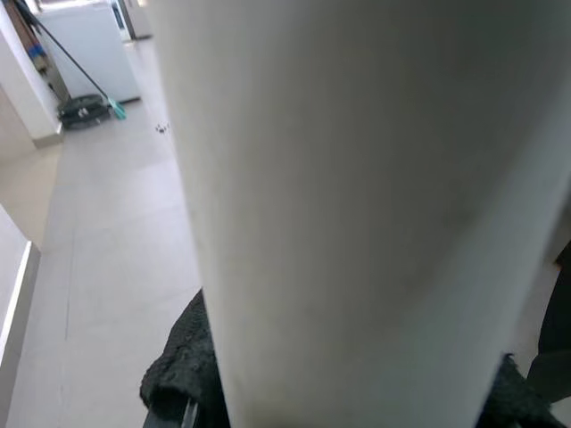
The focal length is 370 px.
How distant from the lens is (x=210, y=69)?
77 mm

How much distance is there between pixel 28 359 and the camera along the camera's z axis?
105.2 cm

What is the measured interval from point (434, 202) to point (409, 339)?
3.7cm

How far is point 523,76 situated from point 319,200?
0.157ft

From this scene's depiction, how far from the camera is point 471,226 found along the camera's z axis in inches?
3.18

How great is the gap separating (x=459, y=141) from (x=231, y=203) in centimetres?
5.2

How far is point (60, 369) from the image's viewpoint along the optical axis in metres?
1.014

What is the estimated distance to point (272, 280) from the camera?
90 mm

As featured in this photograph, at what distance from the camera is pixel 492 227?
8.2 cm

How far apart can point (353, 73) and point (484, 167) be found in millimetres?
34

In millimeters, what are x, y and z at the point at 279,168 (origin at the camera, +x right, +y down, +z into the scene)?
(-2, -10, 78)

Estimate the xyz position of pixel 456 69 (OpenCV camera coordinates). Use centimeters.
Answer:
(3.3, -2.8, 7.2)

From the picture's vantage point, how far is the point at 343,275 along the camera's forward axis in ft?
0.277

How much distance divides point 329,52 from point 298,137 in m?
0.018

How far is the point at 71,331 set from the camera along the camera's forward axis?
111.3 centimetres

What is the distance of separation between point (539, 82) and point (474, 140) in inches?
0.67

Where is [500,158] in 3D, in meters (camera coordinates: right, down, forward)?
(0.045, -0.012, 0.077)

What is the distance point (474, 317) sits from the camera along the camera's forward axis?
93 millimetres
